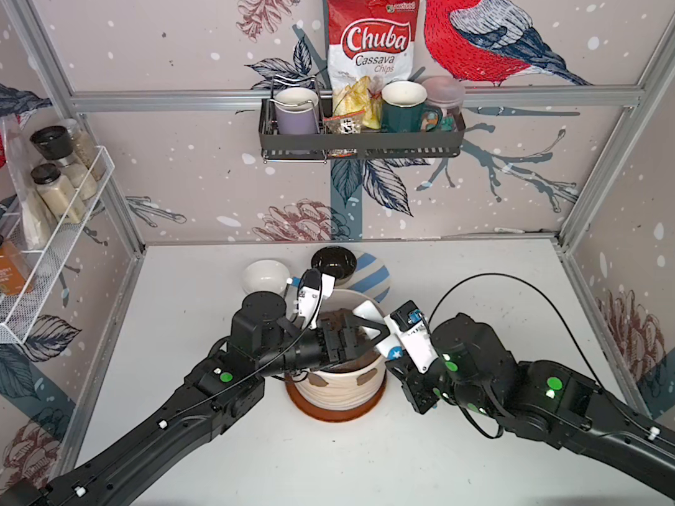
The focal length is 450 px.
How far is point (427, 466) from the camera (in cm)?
85.4
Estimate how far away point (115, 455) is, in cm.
46.0
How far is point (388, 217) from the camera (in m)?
1.24
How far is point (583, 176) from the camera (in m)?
1.15
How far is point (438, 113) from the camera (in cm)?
82.8
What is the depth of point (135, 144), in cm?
107.0
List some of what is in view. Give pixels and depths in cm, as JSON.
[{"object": "lilac mug", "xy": [296, 109], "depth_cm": 81.7}, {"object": "pink lidded glass jar", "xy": [450, 102], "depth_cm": 85.1}, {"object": "terracotta pot saucer", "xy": [316, 413], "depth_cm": 90.1}, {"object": "green mug", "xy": [402, 110], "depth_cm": 83.3}]
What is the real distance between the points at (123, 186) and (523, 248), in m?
1.07
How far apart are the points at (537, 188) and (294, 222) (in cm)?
65.2
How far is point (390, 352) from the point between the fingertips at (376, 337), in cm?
3.1
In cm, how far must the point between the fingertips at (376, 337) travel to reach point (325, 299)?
9.8
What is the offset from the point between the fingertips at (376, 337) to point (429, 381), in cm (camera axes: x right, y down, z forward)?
6.1, 4.6, -9.1
